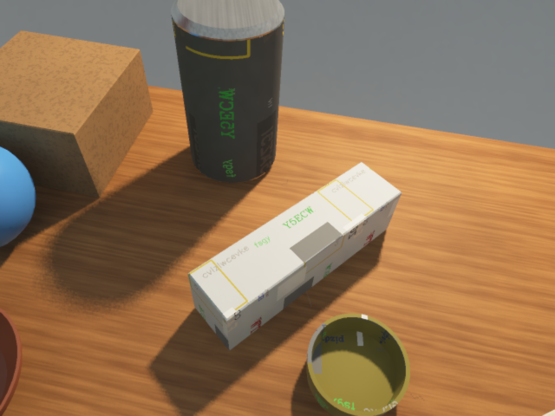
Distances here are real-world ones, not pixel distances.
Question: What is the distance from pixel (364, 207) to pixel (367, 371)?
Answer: ~3.7 in

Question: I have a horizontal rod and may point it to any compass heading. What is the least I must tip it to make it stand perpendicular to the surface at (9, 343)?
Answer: ~39°

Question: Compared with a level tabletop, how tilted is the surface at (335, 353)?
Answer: ~0°

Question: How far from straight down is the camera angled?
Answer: ~40°

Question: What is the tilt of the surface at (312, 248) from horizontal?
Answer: ~0°

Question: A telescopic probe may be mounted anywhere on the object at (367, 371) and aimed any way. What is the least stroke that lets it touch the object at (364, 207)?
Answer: ~1.0 in

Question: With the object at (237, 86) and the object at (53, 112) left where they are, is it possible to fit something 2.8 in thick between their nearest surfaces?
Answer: no

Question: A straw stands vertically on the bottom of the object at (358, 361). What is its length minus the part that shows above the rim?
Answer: ~0.6 in

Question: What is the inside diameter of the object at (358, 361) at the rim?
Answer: ~1.9 in

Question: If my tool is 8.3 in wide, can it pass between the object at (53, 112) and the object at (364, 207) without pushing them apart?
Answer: no

